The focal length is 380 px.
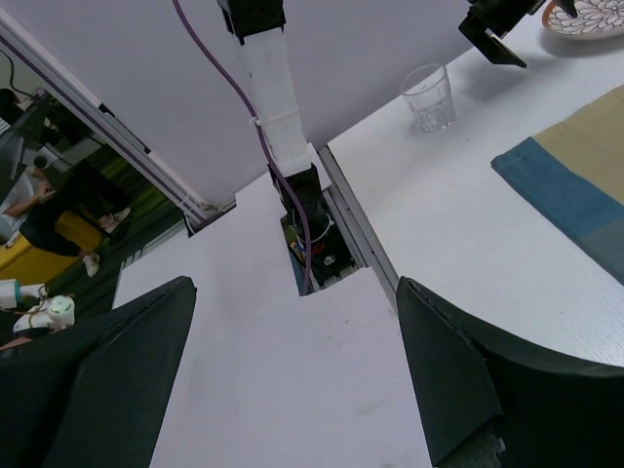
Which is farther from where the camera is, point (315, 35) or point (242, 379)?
point (315, 35)

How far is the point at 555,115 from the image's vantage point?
56.4 cm

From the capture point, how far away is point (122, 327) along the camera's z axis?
0.092m

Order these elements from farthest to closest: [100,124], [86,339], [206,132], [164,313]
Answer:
[206,132]
[100,124]
[164,313]
[86,339]

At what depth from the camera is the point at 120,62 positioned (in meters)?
0.708

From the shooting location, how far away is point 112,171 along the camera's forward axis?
4.185 meters

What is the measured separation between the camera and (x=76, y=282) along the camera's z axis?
3.224 metres

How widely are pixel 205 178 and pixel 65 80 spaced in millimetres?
323

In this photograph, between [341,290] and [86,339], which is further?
[341,290]

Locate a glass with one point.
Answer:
(429, 96)

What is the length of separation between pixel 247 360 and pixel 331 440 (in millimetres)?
198

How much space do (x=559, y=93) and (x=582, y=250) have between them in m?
0.300

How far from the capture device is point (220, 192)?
3.047ft

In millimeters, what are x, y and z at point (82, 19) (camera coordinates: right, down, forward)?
(-399, -381, 654)

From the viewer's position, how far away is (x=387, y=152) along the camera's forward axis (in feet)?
2.388

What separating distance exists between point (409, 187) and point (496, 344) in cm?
58.2

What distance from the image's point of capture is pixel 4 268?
3224 millimetres

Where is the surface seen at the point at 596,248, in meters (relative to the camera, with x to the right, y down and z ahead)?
(0.315, 0.009, 0.418)
